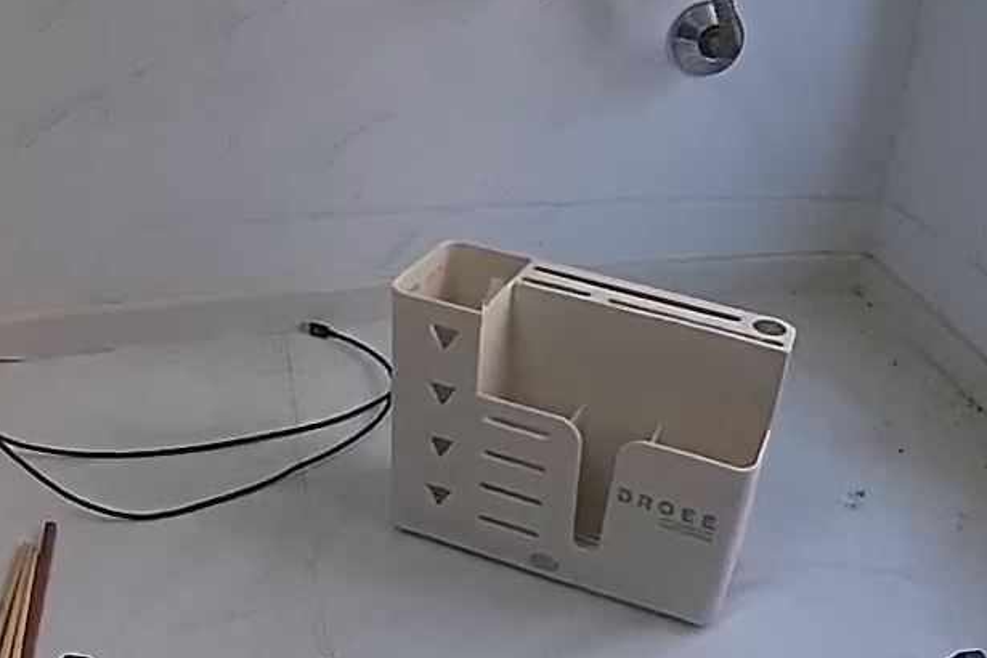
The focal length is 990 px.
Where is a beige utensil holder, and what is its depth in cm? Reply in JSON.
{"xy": [584, 424], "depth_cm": 57.1}
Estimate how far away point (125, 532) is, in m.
0.597
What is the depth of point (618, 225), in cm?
86.5
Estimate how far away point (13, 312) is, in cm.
75.2
